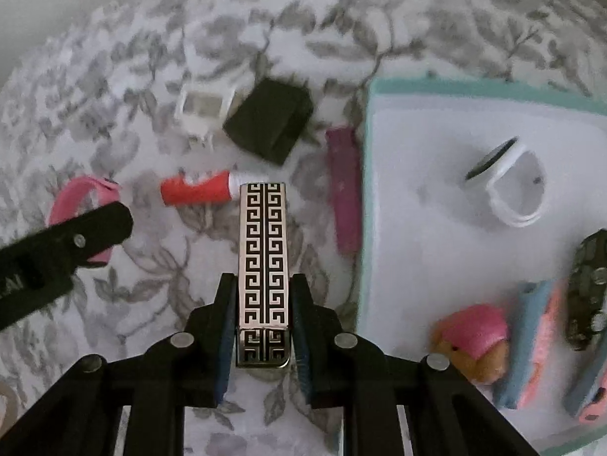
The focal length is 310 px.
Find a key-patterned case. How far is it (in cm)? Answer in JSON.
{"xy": [261, 240], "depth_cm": 11.7}
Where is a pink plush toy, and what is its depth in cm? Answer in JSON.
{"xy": [472, 334], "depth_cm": 10.4}
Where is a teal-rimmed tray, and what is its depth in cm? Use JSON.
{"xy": [368, 200], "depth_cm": 15.1}
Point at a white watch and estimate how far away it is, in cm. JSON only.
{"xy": [507, 190], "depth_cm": 14.5}
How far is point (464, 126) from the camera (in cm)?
16.6
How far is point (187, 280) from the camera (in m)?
0.204
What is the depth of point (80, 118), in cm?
31.1
